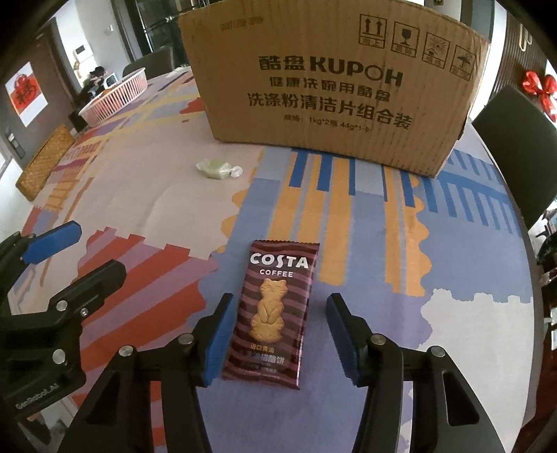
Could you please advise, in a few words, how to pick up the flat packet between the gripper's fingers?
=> Grip its long sides gently.
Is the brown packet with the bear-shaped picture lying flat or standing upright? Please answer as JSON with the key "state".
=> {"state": "lying flat"}
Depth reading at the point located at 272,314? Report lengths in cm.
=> 12
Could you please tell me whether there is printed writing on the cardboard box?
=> Yes, there is dark printed writing on the cardboard box.
